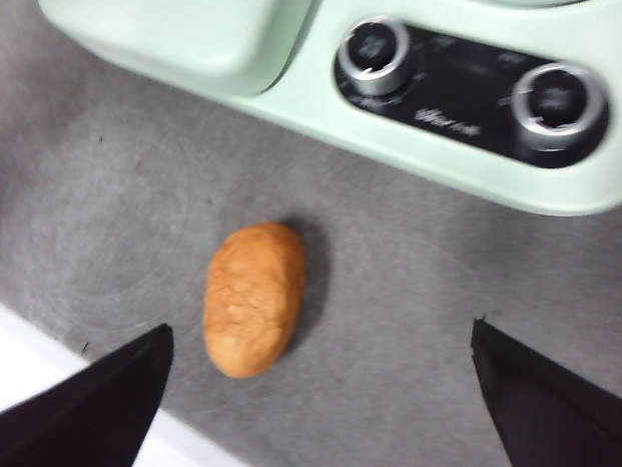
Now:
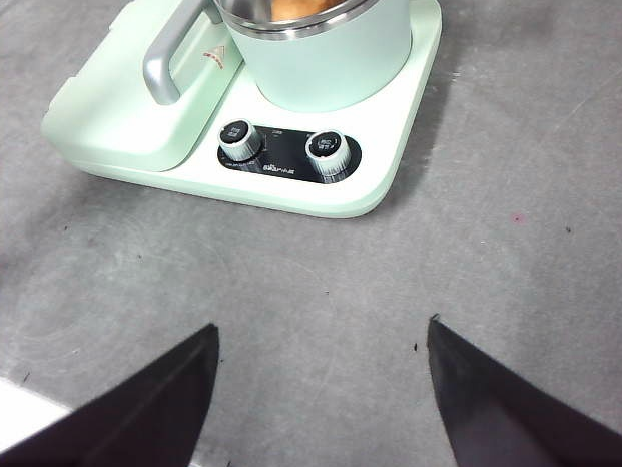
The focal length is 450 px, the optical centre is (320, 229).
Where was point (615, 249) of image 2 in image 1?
out of view
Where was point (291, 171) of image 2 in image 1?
[470, 130]
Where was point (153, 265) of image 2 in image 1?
[231, 219]
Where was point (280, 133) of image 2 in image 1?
[450, 43]
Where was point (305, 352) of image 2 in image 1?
[460, 396]
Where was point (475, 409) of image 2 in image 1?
on the gripper
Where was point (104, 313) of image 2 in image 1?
[172, 280]
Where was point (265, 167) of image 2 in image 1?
[421, 114]
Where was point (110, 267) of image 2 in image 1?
[171, 211]
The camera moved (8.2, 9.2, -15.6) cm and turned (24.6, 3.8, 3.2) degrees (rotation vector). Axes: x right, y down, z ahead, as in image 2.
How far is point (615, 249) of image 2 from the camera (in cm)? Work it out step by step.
In image 1: out of view, so can't triangulate
Depth by eye ~ 33.3 cm
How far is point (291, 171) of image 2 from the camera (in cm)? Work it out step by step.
In image 1: (470, 130)
Lens distortion: small
With the camera's turn undone = (470, 130) rotated by (-24.6, -3.8, -3.2) degrees = (436, 319)
Disparity in y = 319 - 171 = 148 px
Pixels from centre = 319 - 229 = 90 px
Depth = (focal length * move down - pixels from centre * move ahead) / disparity = (450 * 9.2 - 90 * (-15.6)) / 148 = (4140 - (-1404)) / 148 = 5544 / 148 = 37.5 cm
